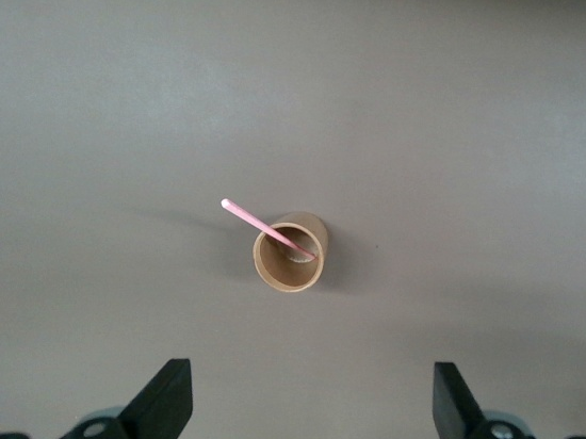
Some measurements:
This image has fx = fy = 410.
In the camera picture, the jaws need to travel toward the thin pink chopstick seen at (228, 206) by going up.
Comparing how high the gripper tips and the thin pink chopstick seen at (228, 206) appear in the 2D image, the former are lower.
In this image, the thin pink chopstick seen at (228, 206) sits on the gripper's left.
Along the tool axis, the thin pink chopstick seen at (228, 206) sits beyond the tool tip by 0.220 m.
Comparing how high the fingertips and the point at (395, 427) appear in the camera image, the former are higher.
